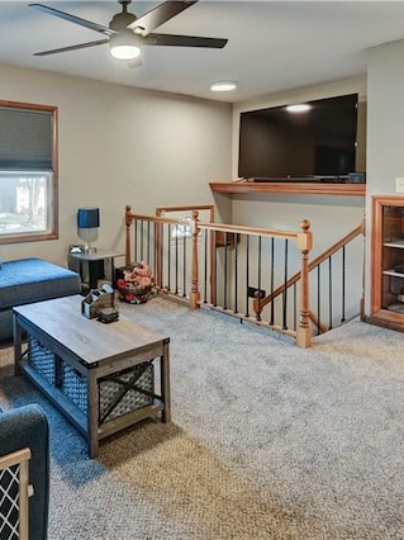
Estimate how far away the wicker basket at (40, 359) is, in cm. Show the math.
Edge pixels: (30, 338), (56, 386)
True span ≈ 33.5 cm
Apparent span = sqrt((56 - 30)^2 + (386 - 338)^2) = 55 px
Focal length ≈ 460 px
Depth = focal length * true span / apparent span = 460 * 33.5 / 55 = 280.2 cm
